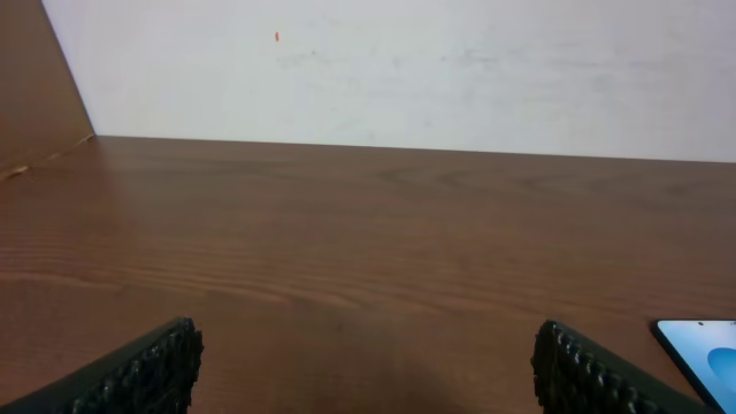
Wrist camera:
[request] Sideways move to line up with the phone at (698, 340), please. Answer in inches.
[reply] 9.9 right
[request] Relative to the claw's center line in the wrist camera, how far up or down is the phone at (698, 340) in inches?
[reply] 5.7 down
[request] If the hand keeps moving straight where it points, how far until the fingertips are level with the phone at (698, 340) in inches? Leave out the unit.
[reply] 5.5
